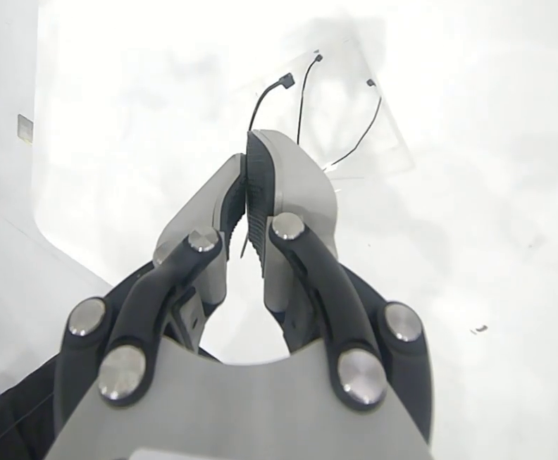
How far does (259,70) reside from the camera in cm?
22.1

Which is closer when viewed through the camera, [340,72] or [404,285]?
[340,72]

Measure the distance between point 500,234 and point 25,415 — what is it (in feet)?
2.849

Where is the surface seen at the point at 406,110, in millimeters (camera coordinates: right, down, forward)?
(87, -83, 212)

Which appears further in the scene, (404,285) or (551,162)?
(404,285)

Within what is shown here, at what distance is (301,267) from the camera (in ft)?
0.271

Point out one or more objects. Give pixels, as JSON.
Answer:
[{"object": "clear sheet", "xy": [397, 141]}, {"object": "black zip tie", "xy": [287, 81]}]

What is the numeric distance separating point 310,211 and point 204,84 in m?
0.198

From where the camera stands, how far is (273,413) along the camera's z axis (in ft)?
0.212

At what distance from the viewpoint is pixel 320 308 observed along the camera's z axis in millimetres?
77

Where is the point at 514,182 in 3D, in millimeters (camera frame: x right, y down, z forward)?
(151, -35, 219)

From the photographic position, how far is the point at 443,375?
0.311 metres

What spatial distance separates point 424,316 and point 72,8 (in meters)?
0.408

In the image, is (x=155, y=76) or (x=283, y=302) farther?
(x=155, y=76)

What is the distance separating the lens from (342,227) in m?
0.269

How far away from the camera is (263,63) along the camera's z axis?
218mm

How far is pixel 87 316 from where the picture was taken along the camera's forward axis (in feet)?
0.242

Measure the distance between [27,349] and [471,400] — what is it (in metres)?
2.358
